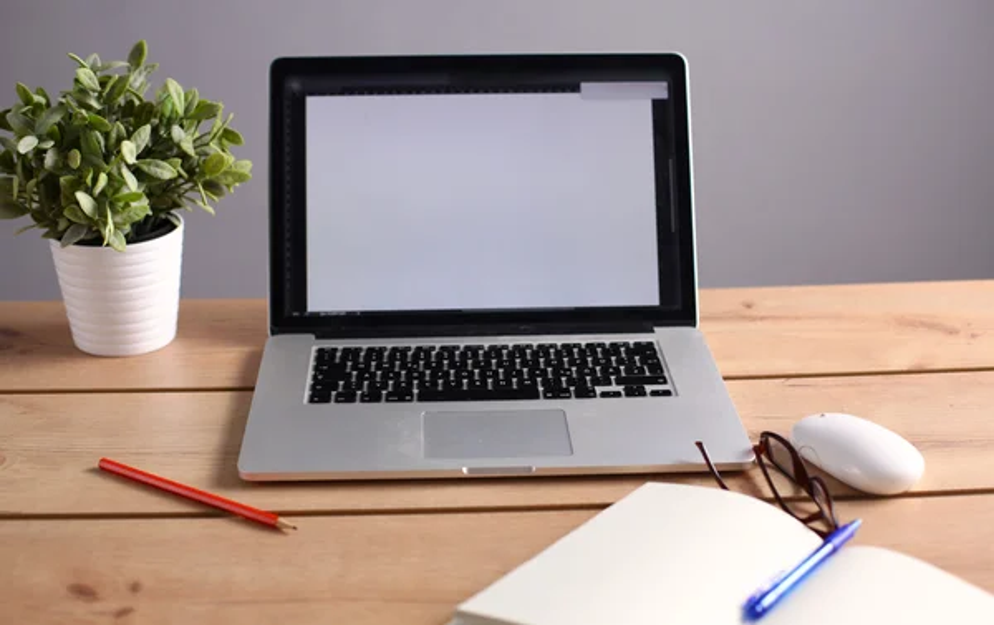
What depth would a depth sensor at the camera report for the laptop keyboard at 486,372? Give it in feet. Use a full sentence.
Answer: In this image, the depth of the laptop keyboard at 486,372 is roughly 4.5 feet.
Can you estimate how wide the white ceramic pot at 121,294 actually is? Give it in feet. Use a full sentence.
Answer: The real-world width of the white ceramic pot at 121,294 is close to 0.3 feet.
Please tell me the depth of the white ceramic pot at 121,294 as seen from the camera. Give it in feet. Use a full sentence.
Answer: From the lens, the white ceramic pot at 121,294 is about 4.5 feet away.
